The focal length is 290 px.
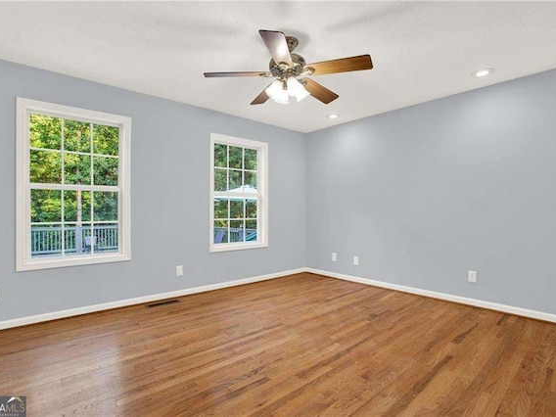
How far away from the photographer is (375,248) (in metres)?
4.50

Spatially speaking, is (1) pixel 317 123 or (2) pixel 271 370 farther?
(1) pixel 317 123

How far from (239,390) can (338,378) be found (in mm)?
671

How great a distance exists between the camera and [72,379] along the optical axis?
1970 millimetres

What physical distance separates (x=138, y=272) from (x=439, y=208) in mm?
3900

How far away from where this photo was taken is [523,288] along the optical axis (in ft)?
10.5

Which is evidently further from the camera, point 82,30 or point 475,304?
point 475,304

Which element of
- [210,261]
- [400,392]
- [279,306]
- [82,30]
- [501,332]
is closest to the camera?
[400,392]

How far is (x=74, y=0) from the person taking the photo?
202 centimetres

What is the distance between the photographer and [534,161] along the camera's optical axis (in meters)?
3.12

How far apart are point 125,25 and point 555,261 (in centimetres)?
454

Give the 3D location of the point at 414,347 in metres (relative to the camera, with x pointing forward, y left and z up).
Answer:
(2.49, -1.15, -1.17)

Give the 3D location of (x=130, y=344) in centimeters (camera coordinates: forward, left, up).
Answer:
(250, 126, -116)

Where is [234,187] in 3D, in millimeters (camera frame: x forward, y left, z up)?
(4704, 700, 336)

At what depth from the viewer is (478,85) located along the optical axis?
3414 mm

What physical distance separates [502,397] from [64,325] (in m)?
3.66

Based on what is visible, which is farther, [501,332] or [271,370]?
[501,332]

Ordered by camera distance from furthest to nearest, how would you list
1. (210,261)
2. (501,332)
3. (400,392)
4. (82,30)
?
(210,261) → (501,332) → (82,30) → (400,392)

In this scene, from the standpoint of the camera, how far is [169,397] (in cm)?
179

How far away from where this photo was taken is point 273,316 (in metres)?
3.18

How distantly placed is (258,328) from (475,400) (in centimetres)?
175

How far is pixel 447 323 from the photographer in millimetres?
2999

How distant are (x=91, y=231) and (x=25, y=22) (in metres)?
2.12
